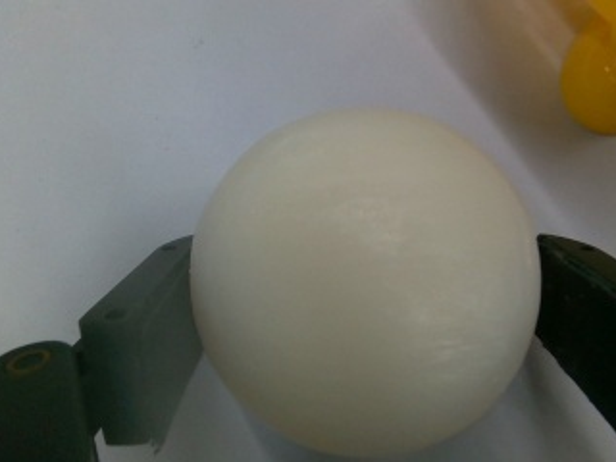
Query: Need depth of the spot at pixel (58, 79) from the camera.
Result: 13.1 centimeters
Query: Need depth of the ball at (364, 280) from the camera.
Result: 6.1 centimeters
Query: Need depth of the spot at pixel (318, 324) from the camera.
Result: 6.2 centimeters
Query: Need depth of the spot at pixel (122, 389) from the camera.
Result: 6.6 centimeters
